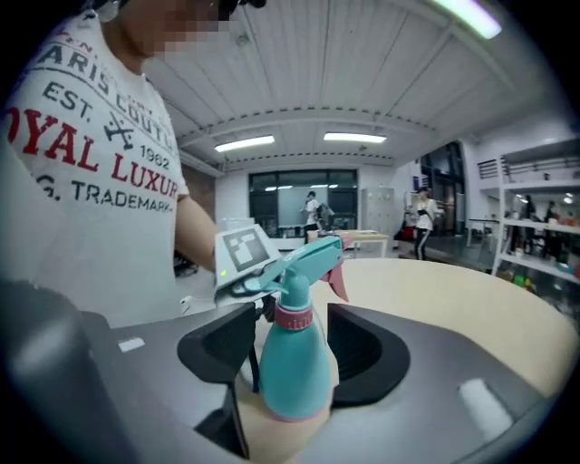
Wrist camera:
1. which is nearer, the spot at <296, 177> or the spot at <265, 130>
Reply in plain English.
The spot at <265, 130> sits closer.
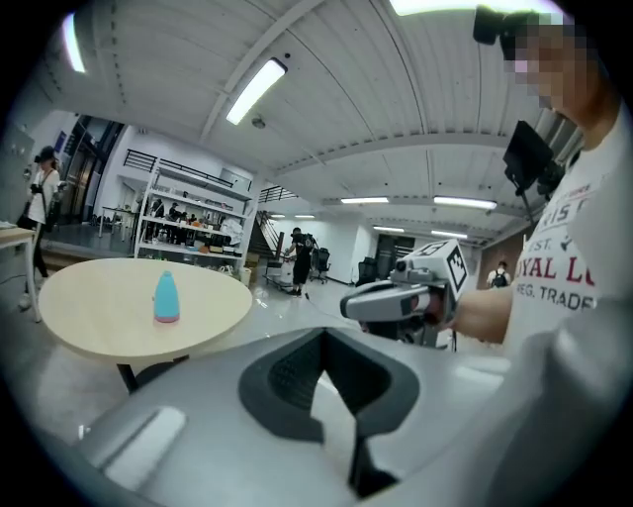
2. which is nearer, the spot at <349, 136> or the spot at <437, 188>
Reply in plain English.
The spot at <349, 136> sits closer.
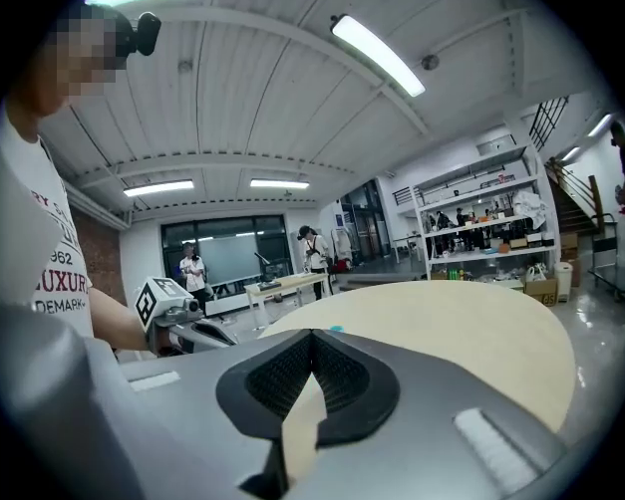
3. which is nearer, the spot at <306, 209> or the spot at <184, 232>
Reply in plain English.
The spot at <184, 232> sits closer.
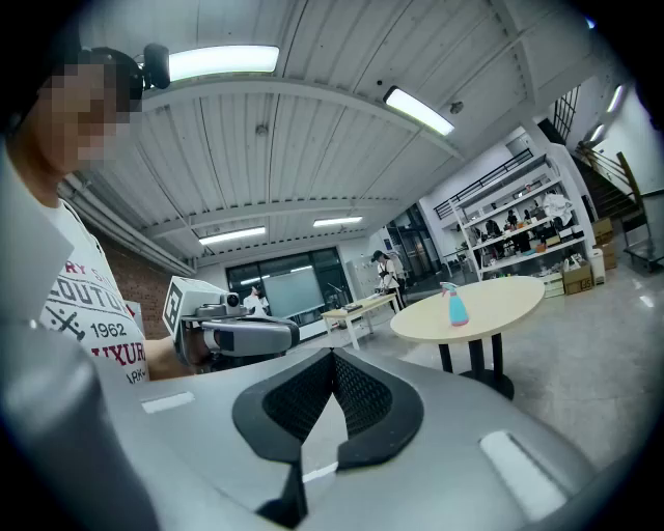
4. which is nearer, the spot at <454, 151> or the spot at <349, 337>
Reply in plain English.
The spot at <454, 151> sits closer.
